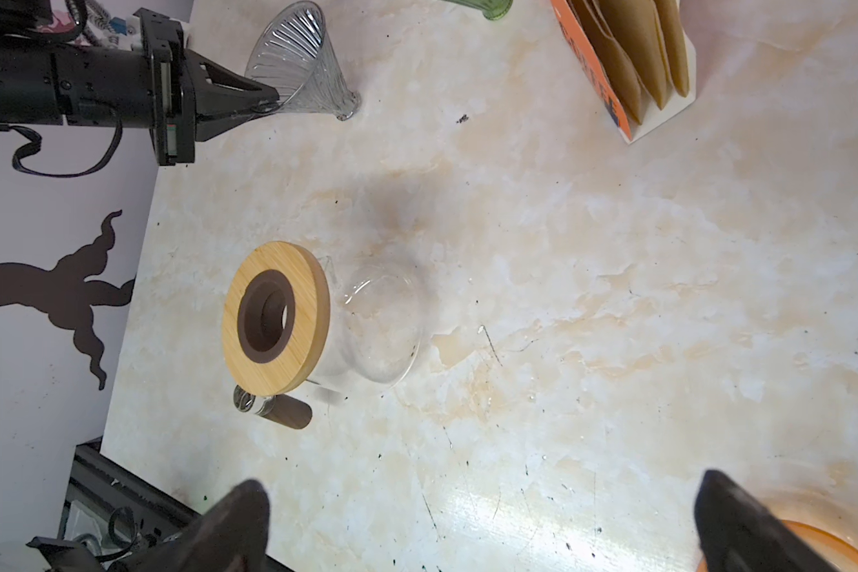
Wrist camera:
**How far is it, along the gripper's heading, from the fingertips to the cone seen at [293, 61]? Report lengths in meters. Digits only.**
0.399

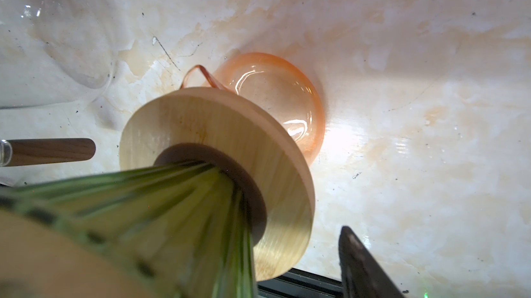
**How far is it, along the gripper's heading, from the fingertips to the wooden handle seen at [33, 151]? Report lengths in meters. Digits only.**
0.091

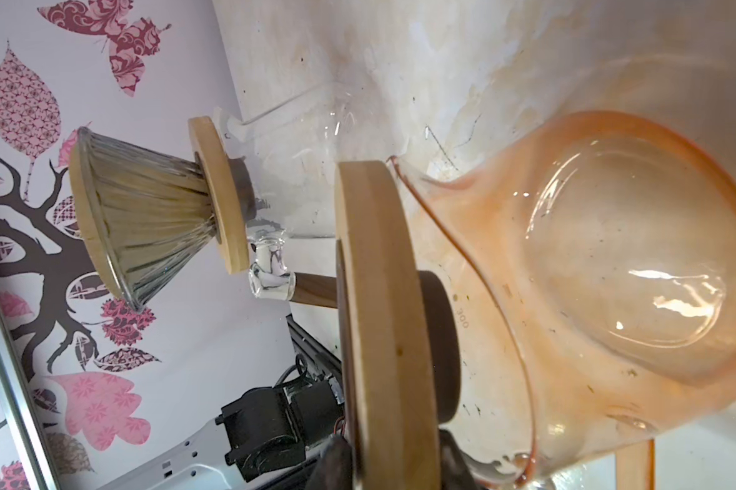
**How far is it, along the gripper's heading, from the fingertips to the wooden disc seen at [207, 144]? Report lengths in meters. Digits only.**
0.177

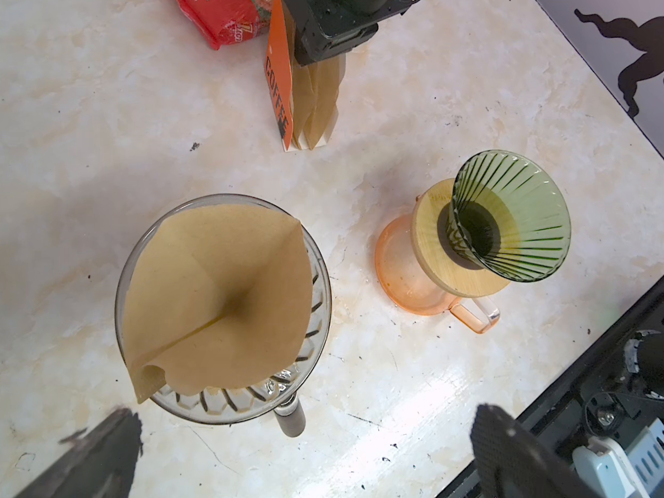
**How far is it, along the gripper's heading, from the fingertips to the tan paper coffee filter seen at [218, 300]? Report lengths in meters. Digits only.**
0.131

